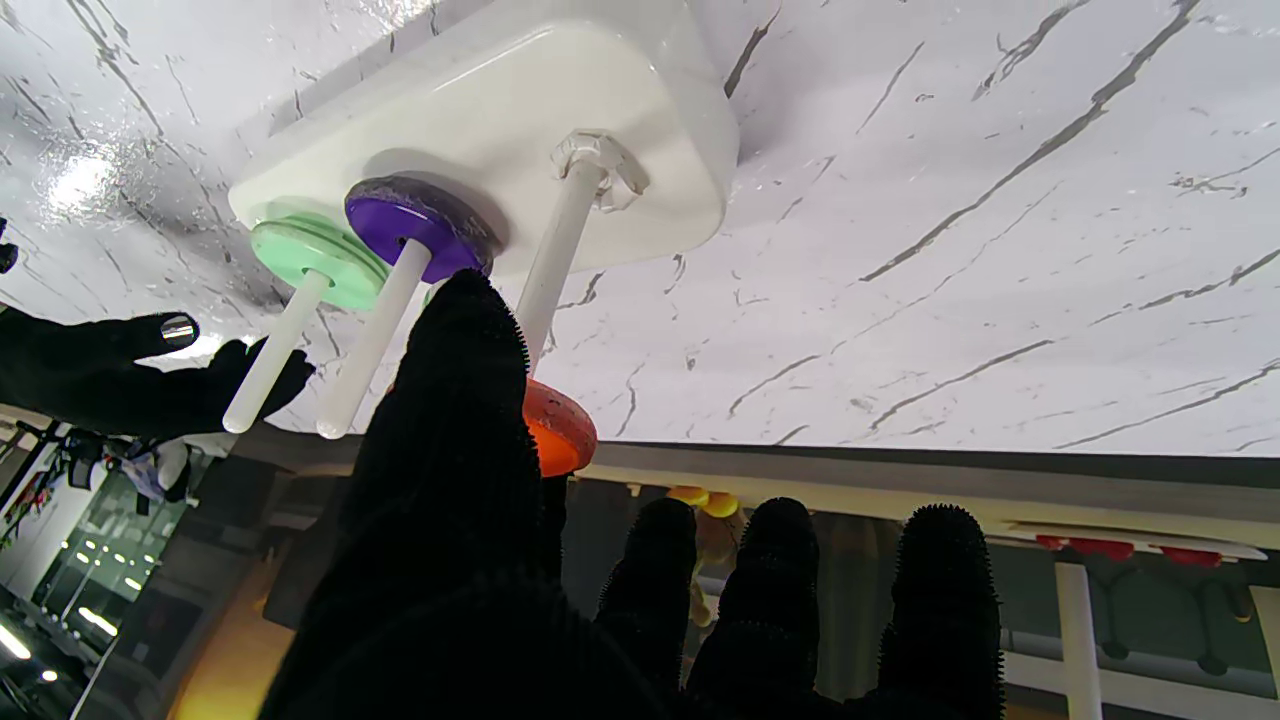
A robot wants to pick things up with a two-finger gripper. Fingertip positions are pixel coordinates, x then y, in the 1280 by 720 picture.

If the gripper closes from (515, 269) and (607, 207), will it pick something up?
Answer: Yes

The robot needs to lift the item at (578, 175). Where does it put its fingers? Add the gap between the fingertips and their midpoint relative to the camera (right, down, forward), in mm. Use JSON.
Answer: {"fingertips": [[516, 196], [619, 273]], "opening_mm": 37, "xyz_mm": [-14, -39, 155]}

